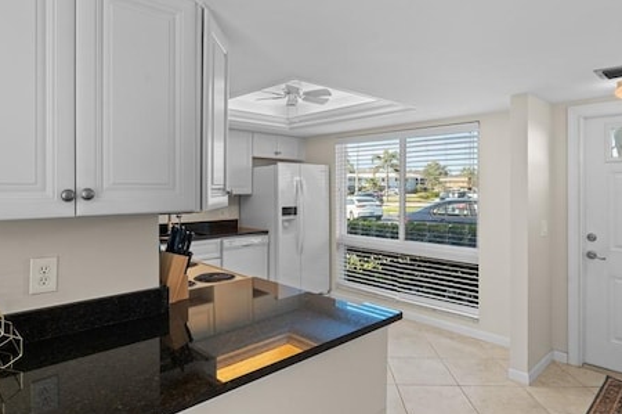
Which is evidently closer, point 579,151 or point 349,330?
point 349,330

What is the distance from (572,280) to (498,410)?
1323 millimetres

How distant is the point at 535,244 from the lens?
10.1ft

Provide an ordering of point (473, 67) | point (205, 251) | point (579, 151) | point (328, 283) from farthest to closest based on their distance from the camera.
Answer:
point (328, 283) > point (205, 251) > point (579, 151) > point (473, 67)

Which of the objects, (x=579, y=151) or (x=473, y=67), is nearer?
(x=473, y=67)

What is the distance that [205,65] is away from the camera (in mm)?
1519

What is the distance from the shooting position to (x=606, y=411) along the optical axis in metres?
2.64

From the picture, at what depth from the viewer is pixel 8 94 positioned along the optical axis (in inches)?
44.0

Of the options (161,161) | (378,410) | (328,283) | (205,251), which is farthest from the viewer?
(328,283)

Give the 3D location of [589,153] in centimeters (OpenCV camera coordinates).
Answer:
(225, -44, 318)

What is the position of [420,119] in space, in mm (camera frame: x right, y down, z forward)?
(1124, -893, 4043)

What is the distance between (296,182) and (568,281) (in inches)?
113

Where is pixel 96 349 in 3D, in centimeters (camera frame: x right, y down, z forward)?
(-71, 47, 135)

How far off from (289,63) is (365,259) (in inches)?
124

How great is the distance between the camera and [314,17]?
1.65 metres

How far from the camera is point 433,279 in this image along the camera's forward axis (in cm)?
423

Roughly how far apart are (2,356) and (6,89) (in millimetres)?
819

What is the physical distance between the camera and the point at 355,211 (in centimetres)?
498

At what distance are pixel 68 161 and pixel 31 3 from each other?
46cm

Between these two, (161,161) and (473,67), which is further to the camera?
(473,67)

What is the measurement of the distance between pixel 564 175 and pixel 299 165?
8.89 ft

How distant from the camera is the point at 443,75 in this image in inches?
97.8

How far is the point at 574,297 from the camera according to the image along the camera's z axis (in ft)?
10.8
